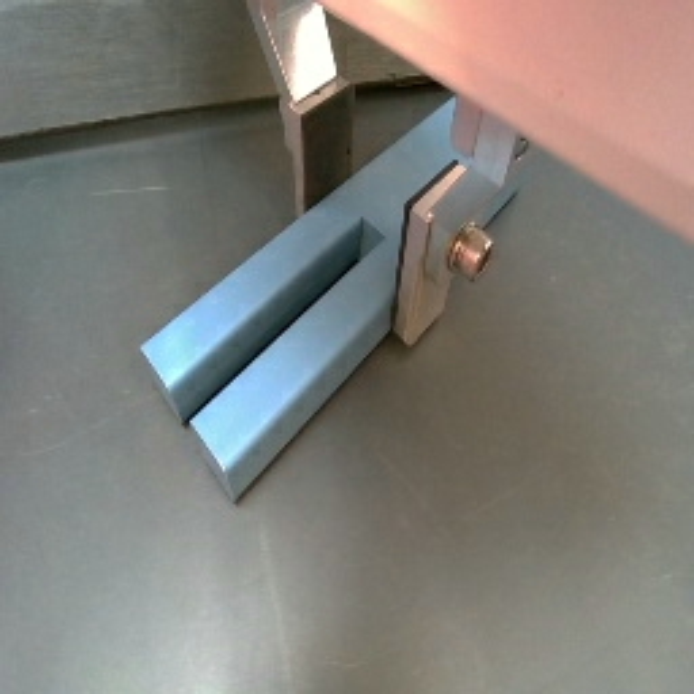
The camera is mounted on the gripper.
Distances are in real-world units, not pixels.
* **point-to-point distance pixel (662,660)–pixel (69,519):** 5.9in
* **closest to lens, pixel (304,253) or pixel (47,74):** Pixel (304,253)
* **distance from pixel (47,74) to pixel (304,253):** 5.1in
